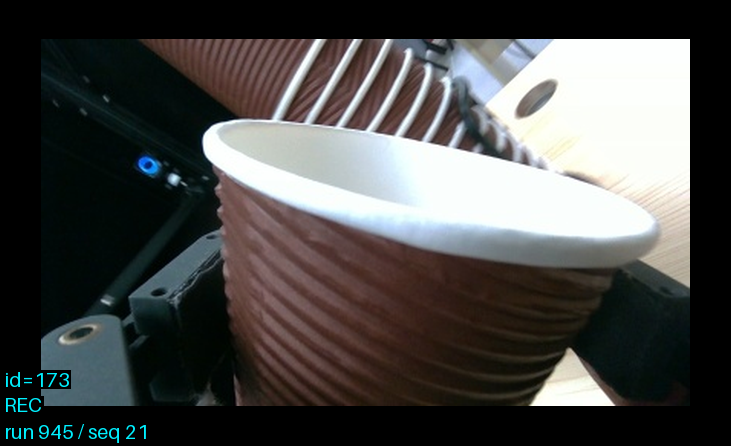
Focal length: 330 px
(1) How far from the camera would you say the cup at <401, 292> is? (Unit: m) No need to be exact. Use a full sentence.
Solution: Measured from the camera, the cup at <401, 292> is 0.05 m away.
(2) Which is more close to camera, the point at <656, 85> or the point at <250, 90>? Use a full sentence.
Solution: Of the point at <250, 90> and the point at <656, 85>, the one nearer the lens is the point at <250, 90>.
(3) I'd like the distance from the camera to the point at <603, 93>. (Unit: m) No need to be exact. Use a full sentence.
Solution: The distance between the lens and the point at <603, 93> is 0.28 m.
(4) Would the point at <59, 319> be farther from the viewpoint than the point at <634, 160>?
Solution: Yes.
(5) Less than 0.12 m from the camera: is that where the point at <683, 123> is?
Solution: No.
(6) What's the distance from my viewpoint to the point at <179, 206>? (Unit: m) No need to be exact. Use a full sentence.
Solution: Measured from the camera, the point at <179, 206> is 1.32 m away.
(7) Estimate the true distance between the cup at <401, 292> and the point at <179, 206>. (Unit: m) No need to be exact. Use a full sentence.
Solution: The real-world distance between the cup at <401, 292> and the point at <179, 206> is approximately 1.48 m.
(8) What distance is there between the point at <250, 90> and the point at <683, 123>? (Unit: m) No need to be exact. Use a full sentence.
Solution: The distance of the point at <250, 90> from the point at <683, 123> is about 0.26 m.
